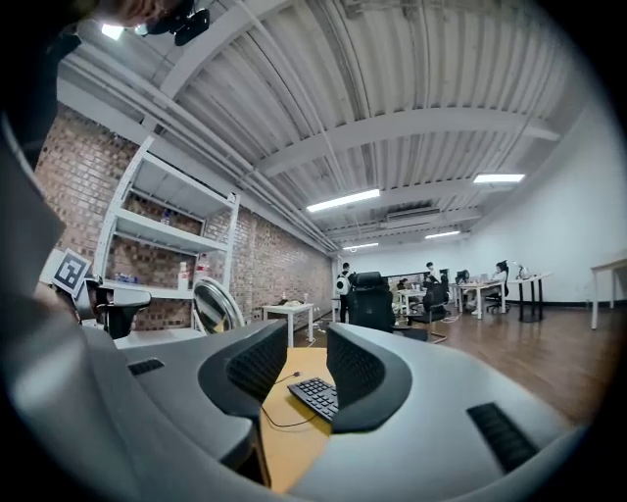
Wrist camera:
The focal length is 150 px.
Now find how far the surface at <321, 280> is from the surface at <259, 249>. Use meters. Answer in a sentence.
The Euclidean distance from the surface at <259, 249> to the surface at <321, 280> measures 2.877 m.
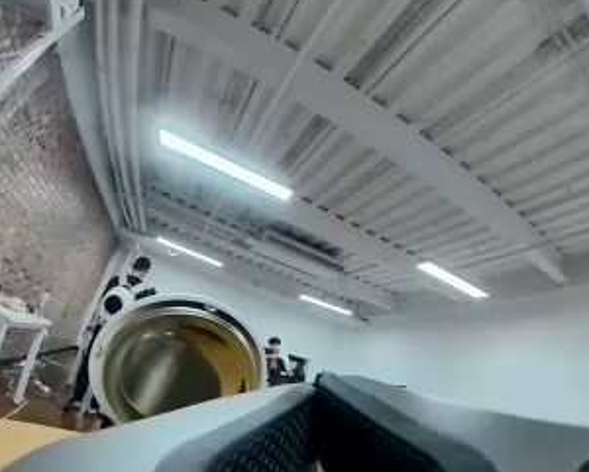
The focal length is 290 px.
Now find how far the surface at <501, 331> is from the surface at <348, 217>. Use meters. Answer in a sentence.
The Euclidean distance from the surface at <348, 217> to the surface at <501, 331> measures 2.560 m.
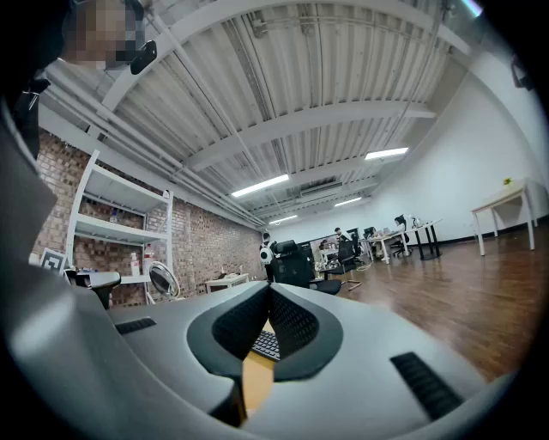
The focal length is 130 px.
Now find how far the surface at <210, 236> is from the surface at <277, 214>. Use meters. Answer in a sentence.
The Euclidean distance from the surface at <277, 214> to the surface at <210, 236> measures 2.686 m.
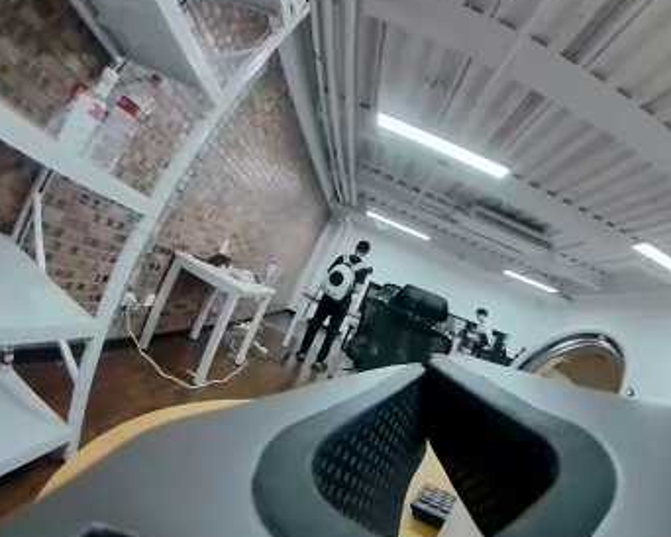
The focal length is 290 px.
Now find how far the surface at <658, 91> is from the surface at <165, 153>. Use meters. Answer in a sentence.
The Euclidean distance from the surface at <165, 153> to the surface at <658, 91> measures 3.058 m.
